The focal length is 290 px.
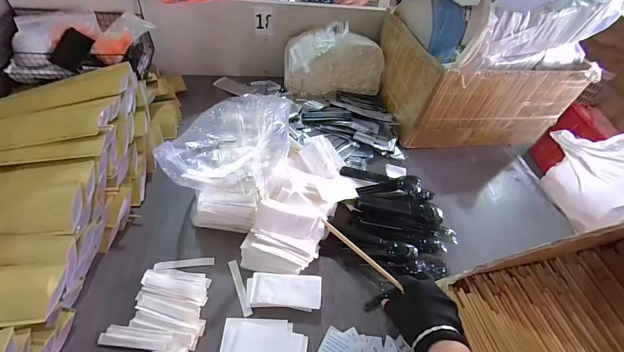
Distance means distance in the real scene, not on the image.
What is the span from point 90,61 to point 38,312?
1.590ft

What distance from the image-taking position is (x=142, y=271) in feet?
1.486

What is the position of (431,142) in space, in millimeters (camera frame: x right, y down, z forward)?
(290, -81, 698)

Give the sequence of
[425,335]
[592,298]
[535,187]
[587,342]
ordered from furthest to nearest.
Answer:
[535,187]
[592,298]
[587,342]
[425,335]

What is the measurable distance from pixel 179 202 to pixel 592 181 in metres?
0.911

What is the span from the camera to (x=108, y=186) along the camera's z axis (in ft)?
1.573

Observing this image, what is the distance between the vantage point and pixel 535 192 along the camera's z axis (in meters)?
0.670

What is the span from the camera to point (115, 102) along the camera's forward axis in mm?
526

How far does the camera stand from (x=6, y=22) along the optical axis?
1.953 feet

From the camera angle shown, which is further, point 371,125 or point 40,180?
point 371,125

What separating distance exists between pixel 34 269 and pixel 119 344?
0.155 meters

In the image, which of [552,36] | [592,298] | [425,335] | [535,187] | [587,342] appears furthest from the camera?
[535,187]

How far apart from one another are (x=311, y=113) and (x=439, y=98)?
0.922 ft

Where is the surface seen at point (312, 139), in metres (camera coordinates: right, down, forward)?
(0.000, -0.072, 0.572)

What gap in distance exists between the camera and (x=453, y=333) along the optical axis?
348 mm

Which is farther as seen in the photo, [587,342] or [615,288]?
[615,288]

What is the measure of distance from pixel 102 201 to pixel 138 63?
0.336 metres

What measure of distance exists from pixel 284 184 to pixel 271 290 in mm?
169

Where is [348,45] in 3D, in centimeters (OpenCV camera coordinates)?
(8.8, -31.4, 69.3)

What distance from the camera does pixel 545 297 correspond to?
46.6cm

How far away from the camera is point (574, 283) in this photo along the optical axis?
493 mm

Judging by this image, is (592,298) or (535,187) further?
(535,187)

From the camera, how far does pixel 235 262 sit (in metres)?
0.481
